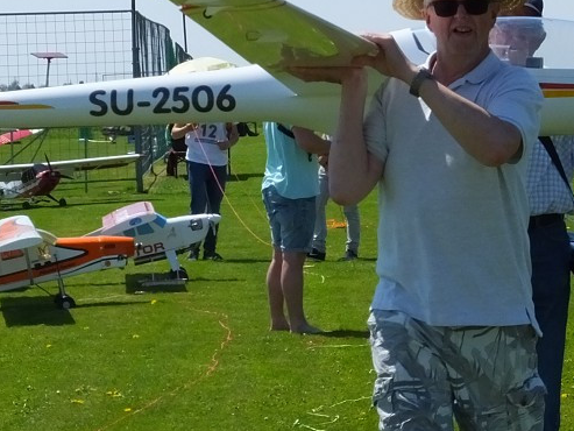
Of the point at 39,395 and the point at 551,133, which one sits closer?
the point at 551,133

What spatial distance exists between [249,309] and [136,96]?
4.39 metres

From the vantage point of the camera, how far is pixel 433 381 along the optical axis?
3.83 metres

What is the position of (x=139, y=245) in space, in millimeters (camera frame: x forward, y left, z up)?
(13167, 1462, -293)

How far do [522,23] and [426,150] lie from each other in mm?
2186

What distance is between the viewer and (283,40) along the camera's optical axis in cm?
423

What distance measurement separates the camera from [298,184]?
979 cm

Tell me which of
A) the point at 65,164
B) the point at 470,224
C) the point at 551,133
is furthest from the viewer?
the point at 65,164

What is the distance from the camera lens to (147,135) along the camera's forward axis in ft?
86.5

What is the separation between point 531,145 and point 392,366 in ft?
2.45

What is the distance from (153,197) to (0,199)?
2678 mm

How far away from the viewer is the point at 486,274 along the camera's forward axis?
3.83 meters

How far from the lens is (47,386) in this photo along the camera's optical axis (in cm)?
846

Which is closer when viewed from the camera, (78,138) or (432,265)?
(432,265)

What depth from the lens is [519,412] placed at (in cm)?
390

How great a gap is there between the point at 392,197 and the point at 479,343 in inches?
19.3

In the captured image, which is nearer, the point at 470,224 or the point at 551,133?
the point at 470,224

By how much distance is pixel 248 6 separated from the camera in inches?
164

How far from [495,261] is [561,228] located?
1.24 metres

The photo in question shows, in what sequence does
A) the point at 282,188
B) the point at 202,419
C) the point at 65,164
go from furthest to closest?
the point at 65,164, the point at 282,188, the point at 202,419

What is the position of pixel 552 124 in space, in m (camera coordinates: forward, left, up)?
(5.78, -1.13, 0.39)

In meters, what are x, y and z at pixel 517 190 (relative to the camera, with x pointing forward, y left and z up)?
(3.91, -0.67, 0.07)

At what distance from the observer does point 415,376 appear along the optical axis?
3819 mm
